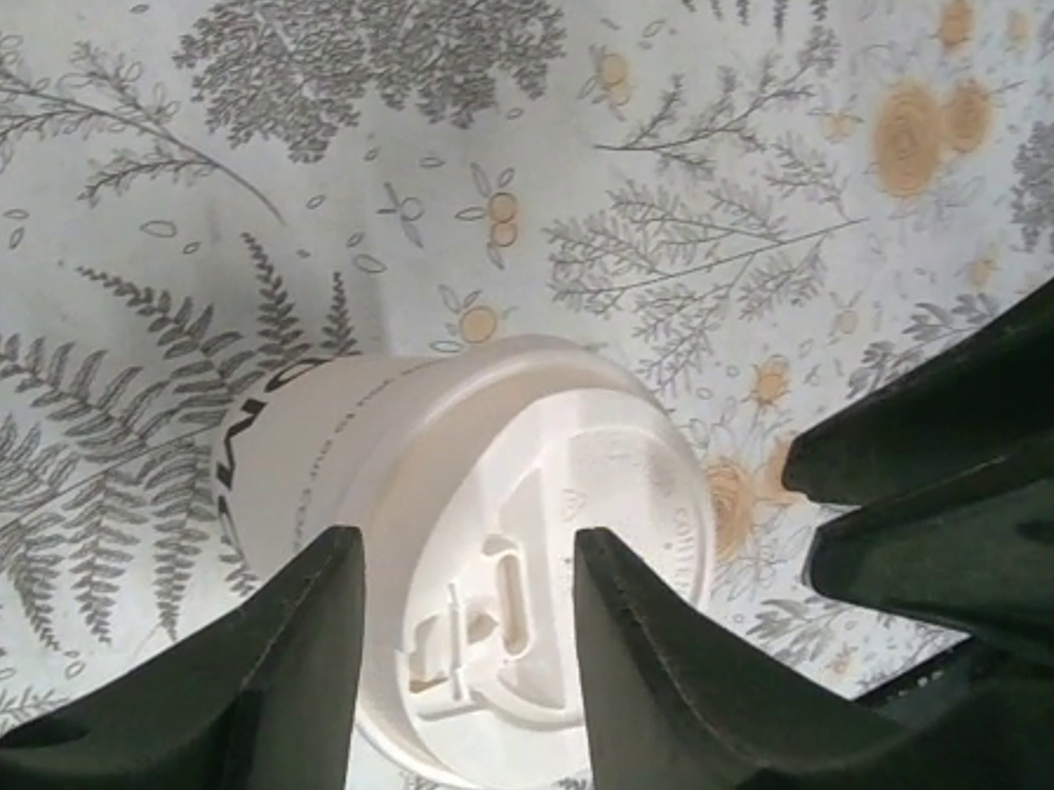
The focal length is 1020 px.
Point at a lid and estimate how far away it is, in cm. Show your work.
Position in the image: (582, 466)
Opposite edges: (430, 758), (665, 417)
Size in pixels = √((665 - 430)² + (758 - 417)²) = 414 px
Real size ≈ 7.7 cm
Distance = focal length × real size / size in pixels = 1020 × 7.7 / 414 = 19.0 cm
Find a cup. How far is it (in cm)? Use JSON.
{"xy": [485, 452], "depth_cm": 17.5}
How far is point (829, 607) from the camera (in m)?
0.425
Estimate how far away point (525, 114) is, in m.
0.311
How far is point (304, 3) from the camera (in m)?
0.270
